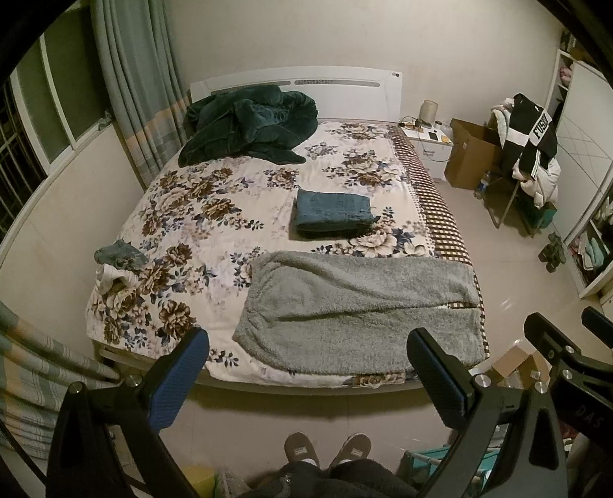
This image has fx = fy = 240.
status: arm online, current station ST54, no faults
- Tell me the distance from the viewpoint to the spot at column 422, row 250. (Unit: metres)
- 0.91 meters
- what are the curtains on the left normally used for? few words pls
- Blocking light and giving privacy
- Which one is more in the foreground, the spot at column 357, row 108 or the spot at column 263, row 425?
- the spot at column 263, row 425
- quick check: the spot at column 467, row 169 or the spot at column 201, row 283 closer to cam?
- the spot at column 201, row 283
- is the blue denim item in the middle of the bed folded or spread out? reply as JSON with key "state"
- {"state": "folded"}
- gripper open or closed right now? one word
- Open
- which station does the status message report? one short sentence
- The current station is ST54.
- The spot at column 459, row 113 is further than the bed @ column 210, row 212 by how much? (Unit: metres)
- 0.65 meters
